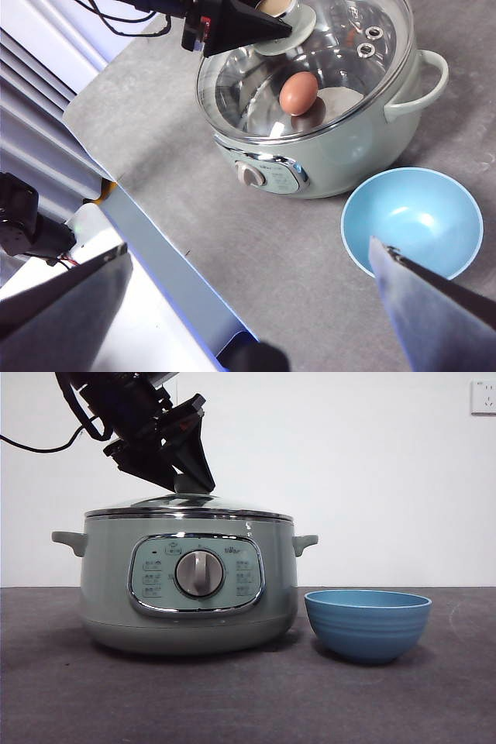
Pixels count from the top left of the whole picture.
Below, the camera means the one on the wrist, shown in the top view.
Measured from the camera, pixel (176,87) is 671 millimeters away.
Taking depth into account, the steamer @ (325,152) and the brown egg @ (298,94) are 115 millimeters apart.
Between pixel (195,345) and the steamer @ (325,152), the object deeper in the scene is pixel (195,345).
